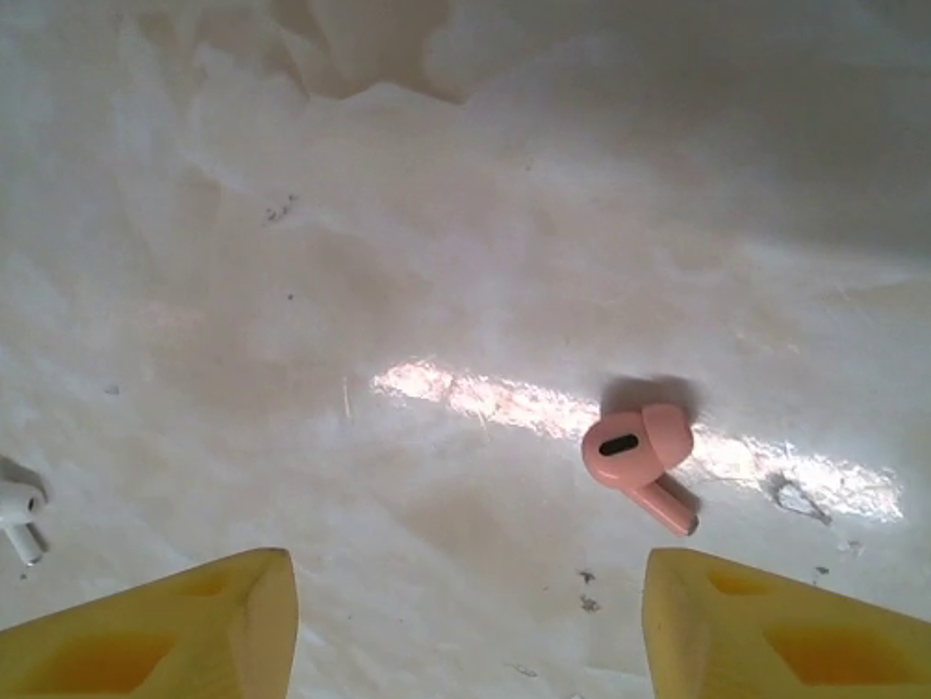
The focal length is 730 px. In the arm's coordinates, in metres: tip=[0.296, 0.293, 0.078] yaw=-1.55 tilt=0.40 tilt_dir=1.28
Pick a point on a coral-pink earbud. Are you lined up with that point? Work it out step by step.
Coral-pink earbud: at (633, 447)
Going straight down, the gripper lands at: (590, 376)
Gap right in the picture ≈ 0.011 m
Gap up in the picture ≈ -0.008 m
Picture right, in the arm's axes = (cos(yaw), sin(yaw)) = (cos(-1.55), sin(-1.55)) = (0.021, -1.000)
Picture up, in the arm's axes = (-sin(yaw), cos(yaw)) = (1.000, 0.021)
Move = gap right × picture right + gap up × picture up = 0.011 × (0.021, -1.000) + (-0.008) × (1.000, 0.021) = (-0.008, -0.011) m
Target = tip + move = (0.296, 0.293) + (-0.008, -0.011) = (0.288, 0.282) m
Length of the move = √((-0.008)² + (-0.011)²) = 0.014 m
Lined up (within 0.02 m)? 0.014 < 0.02, so yes
